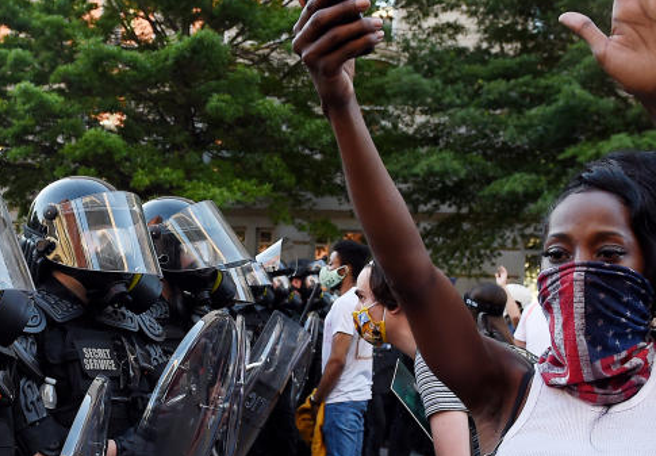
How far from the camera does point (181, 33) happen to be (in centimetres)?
1685

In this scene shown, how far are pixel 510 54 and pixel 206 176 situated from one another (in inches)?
242

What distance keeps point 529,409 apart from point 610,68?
0.57 m

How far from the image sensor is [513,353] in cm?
187

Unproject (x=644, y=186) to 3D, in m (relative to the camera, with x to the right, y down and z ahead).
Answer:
(0.54, -0.07, 1.81)

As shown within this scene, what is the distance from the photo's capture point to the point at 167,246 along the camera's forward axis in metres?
5.46

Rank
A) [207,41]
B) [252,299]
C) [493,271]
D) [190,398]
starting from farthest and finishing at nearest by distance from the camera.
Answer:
[493,271]
[207,41]
[252,299]
[190,398]

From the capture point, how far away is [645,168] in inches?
72.6

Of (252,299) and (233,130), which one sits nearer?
(252,299)

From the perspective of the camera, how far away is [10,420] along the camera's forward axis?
2.86 meters

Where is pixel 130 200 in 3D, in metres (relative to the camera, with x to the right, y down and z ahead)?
(-0.88, -0.12, 4.38)

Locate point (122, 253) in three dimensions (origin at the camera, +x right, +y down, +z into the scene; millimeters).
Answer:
(-833, 102, 3981)

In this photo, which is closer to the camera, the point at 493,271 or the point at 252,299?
the point at 252,299

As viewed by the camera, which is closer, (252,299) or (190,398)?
(190,398)

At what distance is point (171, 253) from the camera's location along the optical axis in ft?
17.9

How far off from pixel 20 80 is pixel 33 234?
1348 centimetres

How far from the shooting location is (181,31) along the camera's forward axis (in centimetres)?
1696

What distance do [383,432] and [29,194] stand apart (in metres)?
9.22

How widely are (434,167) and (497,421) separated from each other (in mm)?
15046

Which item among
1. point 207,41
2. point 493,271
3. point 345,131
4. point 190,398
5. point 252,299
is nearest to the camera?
point 345,131

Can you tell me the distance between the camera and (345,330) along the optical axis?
247 inches

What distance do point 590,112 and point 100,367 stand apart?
13.5m

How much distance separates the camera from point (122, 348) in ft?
12.6
